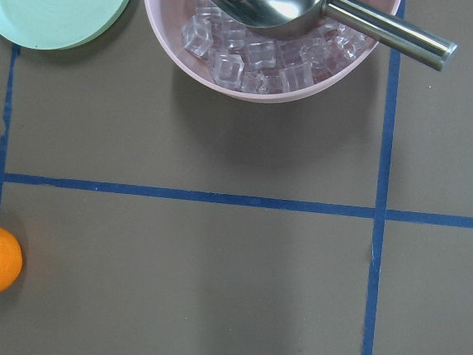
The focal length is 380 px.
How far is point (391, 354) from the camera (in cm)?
36.0
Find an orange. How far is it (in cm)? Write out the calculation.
Pixel: (10, 246)
Edges: (11, 234), (11, 284)
Apparent span = 284 - 234 = 50 px
Physical span ≈ 5.1 cm
Depth = focal length · physical span / apparent span = 380 · 5.1 / 50 = 38.8 cm
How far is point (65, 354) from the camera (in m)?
0.40
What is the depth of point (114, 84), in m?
0.40
